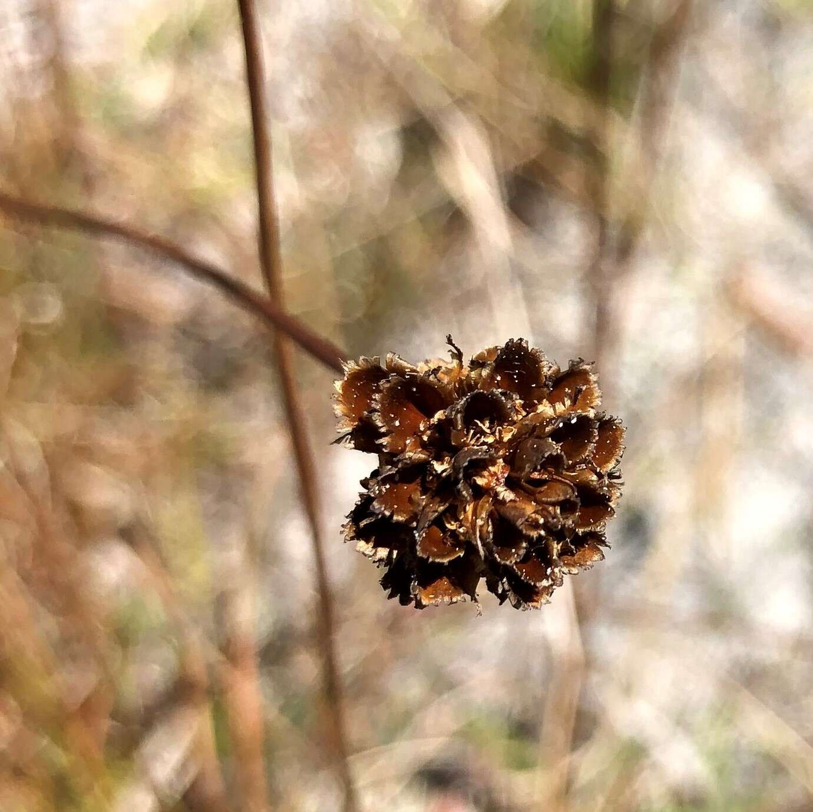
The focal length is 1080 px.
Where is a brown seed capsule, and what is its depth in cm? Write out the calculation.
Position in the image: (481, 472)
Opposite edges: (340, 440), (615, 501)
Span in the image = √((615 − 340)² + (501 − 440)²) = 282 px
True span ≈ 1.4 cm
Distance = focal length × true span / span in the image = 1080 × 1.4 / 282 = 5.4 cm
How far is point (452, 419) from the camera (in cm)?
5.3
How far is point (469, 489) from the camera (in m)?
0.05
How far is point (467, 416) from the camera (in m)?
0.05
